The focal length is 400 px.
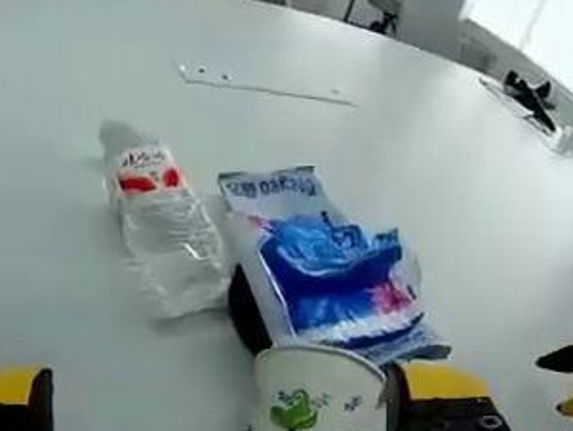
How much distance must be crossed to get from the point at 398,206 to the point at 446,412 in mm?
387

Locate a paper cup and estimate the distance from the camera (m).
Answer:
(309, 428), 0.169 m

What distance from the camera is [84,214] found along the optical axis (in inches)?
10.98

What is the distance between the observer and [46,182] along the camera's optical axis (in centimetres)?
28.5

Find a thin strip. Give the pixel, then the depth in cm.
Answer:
(267, 84), 57.6 cm

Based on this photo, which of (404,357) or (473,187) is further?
(473,187)

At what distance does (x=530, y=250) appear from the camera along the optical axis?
0.512m

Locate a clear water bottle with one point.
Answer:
[162,229]

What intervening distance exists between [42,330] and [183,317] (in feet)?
0.302

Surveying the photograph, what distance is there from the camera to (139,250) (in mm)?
258

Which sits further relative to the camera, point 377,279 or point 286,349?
point 377,279

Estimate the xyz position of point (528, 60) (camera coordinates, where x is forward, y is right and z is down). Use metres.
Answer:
(2.157, 1.638, -0.966)

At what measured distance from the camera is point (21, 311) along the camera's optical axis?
0.668ft

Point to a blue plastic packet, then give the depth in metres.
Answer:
(328, 266), 0.253 metres

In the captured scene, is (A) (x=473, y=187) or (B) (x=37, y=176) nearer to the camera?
(B) (x=37, y=176)

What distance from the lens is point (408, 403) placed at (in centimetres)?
9.0

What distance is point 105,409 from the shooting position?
0.187 metres

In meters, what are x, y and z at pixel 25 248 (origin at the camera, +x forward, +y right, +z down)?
(0.235, -0.178, 0.025)

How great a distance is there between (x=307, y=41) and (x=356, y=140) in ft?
1.393

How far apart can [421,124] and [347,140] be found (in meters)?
0.244

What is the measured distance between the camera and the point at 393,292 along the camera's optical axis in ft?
0.973
